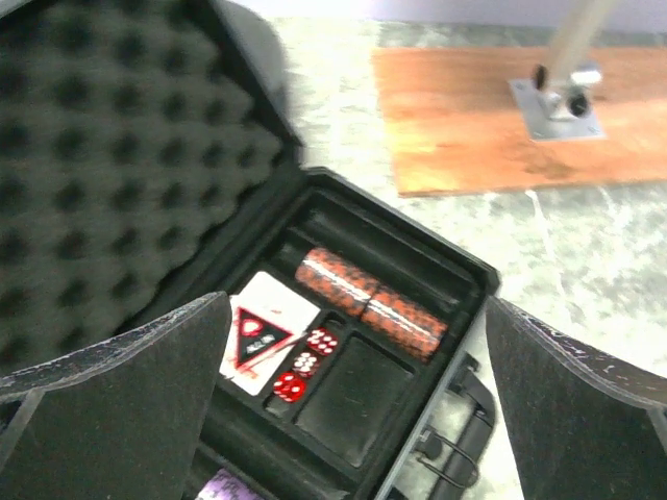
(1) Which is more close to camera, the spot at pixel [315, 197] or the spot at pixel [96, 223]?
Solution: the spot at pixel [96, 223]
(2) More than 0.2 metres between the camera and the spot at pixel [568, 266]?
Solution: yes
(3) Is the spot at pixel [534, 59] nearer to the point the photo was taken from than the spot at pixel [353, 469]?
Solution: no
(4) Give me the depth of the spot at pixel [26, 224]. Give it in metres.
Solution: 0.313 metres
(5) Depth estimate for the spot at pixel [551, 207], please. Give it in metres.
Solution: 0.493 metres
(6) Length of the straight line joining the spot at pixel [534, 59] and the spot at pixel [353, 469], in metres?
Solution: 0.549 metres
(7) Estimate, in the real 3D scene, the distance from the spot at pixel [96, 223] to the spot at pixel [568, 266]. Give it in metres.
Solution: 0.442 metres
